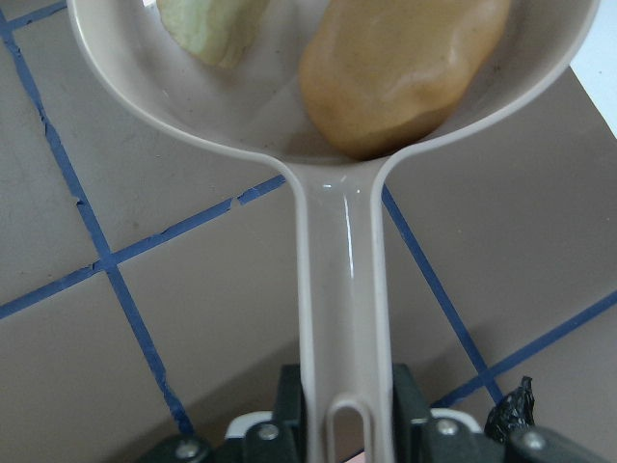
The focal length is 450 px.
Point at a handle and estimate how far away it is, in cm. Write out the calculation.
Location: (345, 364)
Edges: (336, 167), (348, 408)
Size in pixels = √((348 - 336)² + (408 - 167)²) = 241 px
Real size ≈ 8.1 cm
Depth = focal length × real size / size in pixels = 450 × 8.1 / 241 = 15.1 cm
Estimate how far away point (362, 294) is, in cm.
14.9
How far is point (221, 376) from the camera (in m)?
0.367
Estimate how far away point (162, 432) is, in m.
0.354
